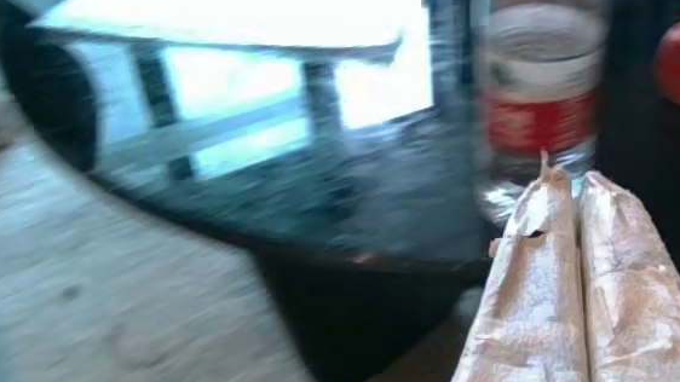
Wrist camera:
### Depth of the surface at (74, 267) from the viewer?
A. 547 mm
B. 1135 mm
B. 1135 mm

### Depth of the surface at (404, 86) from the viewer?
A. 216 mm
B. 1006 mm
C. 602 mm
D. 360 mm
C. 602 mm

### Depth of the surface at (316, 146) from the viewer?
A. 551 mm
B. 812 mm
A. 551 mm

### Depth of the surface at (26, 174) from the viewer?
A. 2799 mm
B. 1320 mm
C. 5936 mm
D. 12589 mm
B. 1320 mm

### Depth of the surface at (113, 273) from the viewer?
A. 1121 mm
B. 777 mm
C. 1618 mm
A. 1121 mm

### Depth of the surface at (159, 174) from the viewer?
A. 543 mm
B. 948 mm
A. 543 mm

